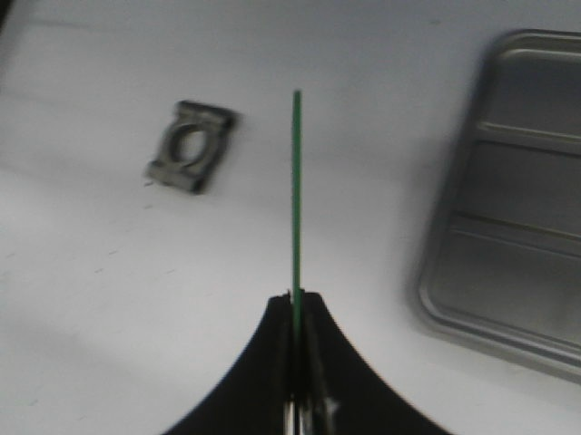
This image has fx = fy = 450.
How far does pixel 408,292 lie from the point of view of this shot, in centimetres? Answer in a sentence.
In camera coordinates, pixel 408,292 has a depth of 22.1 centimetres.
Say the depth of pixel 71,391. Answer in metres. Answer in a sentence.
The camera sees pixel 71,391 at a depth of 0.279 metres.
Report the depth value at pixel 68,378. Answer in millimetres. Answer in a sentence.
The range from the camera to pixel 68,378 is 282 millimetres.
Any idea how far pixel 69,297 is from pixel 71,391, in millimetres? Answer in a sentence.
Measured in 3D, the distance from pixel 69,297 to pixel 71,391 is 58 millimetres.
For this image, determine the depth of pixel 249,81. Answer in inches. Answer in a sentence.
In this image, the depth of pixel 249,81 is roughly 11.0 inches.
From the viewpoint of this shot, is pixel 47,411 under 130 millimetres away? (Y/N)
N
